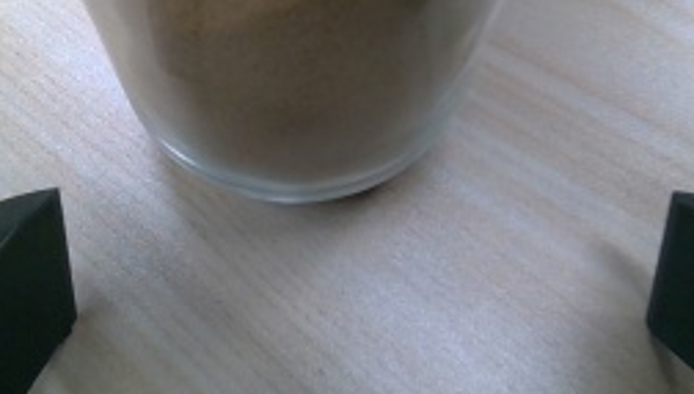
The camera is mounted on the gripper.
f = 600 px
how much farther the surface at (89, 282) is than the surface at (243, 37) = 4.0 centimetres
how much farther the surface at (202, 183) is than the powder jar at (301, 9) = 5.7 centimetres
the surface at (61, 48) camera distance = 14.8 centimetres
